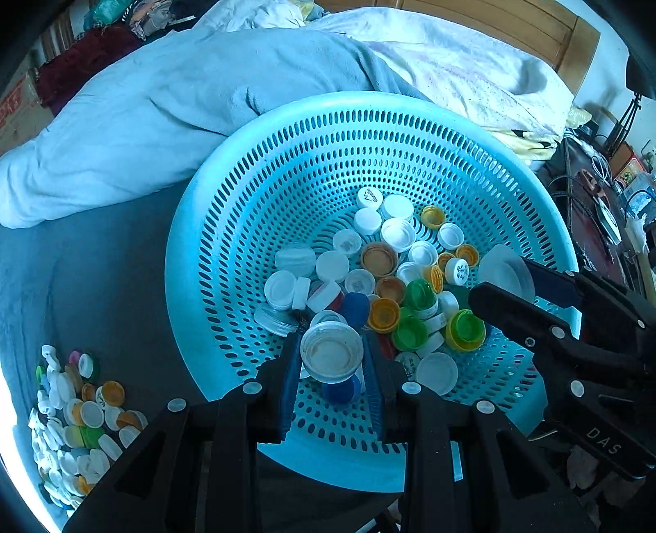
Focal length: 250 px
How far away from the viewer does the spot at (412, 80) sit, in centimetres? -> 29.9 cm.
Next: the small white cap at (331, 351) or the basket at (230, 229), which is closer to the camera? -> The small white cap.
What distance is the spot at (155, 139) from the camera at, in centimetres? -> 29.8 cm.
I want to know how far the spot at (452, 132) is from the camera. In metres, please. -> 0.232 m.
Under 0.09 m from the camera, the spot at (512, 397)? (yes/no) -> No.
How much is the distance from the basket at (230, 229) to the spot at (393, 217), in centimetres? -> 17.8 cm.
